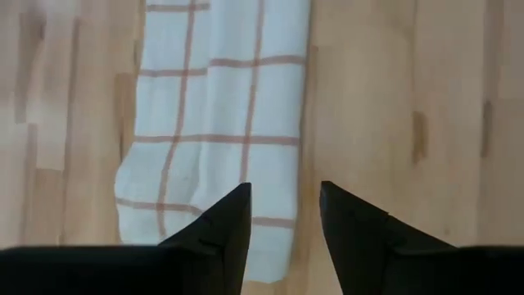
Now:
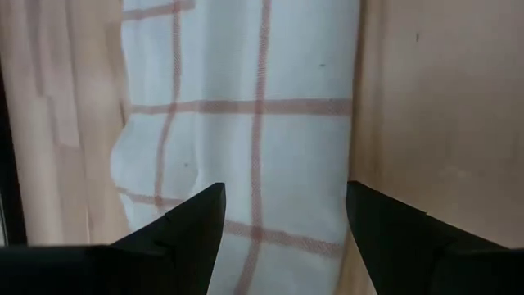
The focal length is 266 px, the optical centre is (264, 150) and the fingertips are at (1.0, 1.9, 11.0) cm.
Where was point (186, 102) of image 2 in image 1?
[188, 135]
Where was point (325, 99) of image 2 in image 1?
[287, 137]
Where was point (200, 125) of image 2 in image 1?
[206, 150]
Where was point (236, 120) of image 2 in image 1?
[231, 147]
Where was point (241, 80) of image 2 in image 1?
[235, 122]
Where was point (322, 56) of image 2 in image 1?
[287, 109]
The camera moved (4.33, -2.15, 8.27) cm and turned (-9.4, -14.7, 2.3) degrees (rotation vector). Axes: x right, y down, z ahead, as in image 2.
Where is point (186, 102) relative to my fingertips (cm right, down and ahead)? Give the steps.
In image 1: (188, 135)
Lens distortion: small
Without the rotation = (188, 135) rotated by (9.4, 14.7, -2.3) degrees = (256, 93)
Disparity in x = 256 − 186 = 70 px
Pixels from centre = 256 − 264 = -8 px
Depth = (focal length × move right − pixels from centre × move ahead) ÷ disparity = (266 × 4.33 − (-8) × 8.27) ÷ 70 = (1151.78 − (-66.16)) ÷ 70 = 1217.94 ÷ 70 = 17.4 cm
Right of the camera = (x − centre x) × depth ÷ focal length = (186 − 264) × 17.4 ÷ 266 = -5.1 cm
Down from the camera = (y − centre y) × depth ÷ focal length = (102 − 150) × 17.4 ÷ 266 = -3.1 cm
From the fingertips = (right, down, depth) − fingertips = (-5.1, -3.1, 17.4) − (1.0, 1.9, 11.0) = (-6.1, -5.0, 6.4) cm
Would the fingertips close on that exact spot? no
